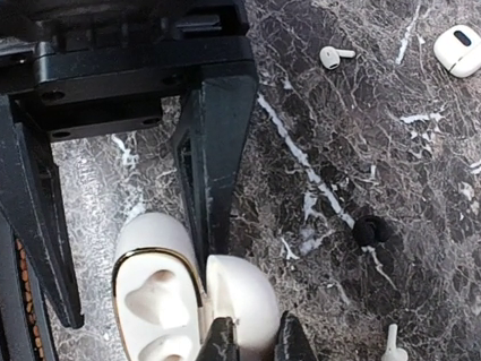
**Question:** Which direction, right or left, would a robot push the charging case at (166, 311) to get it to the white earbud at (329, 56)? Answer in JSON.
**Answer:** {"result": "right"}

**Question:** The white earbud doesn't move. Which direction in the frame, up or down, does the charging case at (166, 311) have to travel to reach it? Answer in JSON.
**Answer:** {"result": "up"}

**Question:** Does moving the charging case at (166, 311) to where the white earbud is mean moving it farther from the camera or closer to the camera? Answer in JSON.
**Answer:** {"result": "farther"}

